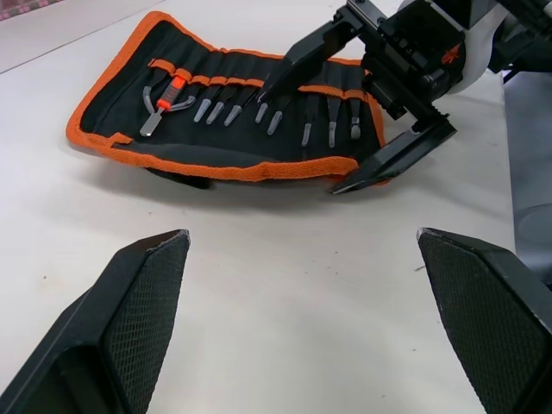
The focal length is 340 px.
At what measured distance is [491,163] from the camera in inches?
8.32

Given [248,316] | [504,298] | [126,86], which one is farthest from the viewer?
[126,86]

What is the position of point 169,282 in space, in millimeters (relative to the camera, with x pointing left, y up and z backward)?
(27, -19, -87)

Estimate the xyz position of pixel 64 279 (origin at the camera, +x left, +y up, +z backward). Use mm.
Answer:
(93, -32, -149)

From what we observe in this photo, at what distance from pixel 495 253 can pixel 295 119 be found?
0.187 metres

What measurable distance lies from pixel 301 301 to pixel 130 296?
0.094 m

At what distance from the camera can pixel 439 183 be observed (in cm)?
19.5

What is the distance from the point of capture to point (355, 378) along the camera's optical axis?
0.124 metres

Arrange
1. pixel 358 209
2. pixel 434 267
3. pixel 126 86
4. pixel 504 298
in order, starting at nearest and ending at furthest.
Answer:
pixel 504 298, pixel 434 267, pixel 358 209, pixel 126 86

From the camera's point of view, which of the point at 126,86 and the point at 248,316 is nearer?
the point at 248,316

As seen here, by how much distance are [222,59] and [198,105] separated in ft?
0.235

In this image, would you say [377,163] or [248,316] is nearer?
[248,316]

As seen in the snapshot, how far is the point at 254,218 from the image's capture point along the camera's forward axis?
0.177 m

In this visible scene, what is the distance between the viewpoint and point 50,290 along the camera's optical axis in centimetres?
14.4

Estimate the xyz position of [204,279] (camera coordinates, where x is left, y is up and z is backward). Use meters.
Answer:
(0.031, -0.033, -0.151)

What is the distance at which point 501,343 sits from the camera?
65 millimetres

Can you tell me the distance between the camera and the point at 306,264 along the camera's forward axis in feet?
0.525

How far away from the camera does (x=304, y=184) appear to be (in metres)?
0.193

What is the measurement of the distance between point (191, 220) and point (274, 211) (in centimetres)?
4.4

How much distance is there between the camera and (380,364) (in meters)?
0.126

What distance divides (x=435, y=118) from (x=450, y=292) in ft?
0.459

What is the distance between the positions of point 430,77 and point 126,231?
0.598 feet

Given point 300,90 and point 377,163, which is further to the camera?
point 300,90
